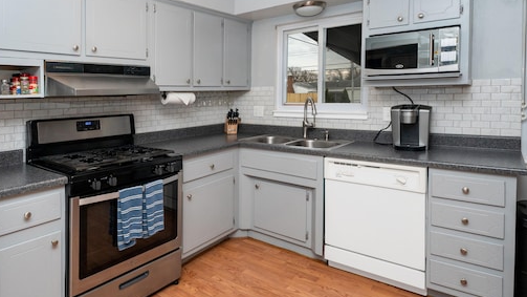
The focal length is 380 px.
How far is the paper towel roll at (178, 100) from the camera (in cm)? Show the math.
Edges: (160, 99), (196, 99)
Real size ≈ 30.9 cm
Apparent size = 196 - 160 = 36 px
Depth = focal length * real size / apparent size = 380 * 30.9 / 36 = 326.2 cm
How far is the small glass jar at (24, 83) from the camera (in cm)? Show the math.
Edges: (24, 73), (24, 94)
Real size ≈ 13.2 cm
Apparent size = 94 - 73 = 21 px
Depth = focal length * real size / apparent size = 380 * 13.2 / 21 = 238.9 cm
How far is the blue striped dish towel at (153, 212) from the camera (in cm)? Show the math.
Edges: (153, 181), (153, 235)
Real size ≈ 35.6 cm
Apparent size = 235 - 181 = 54 px
Depth = focal length * real size / apparent size = 380 * 35.6 / 54 = 250.5 cm
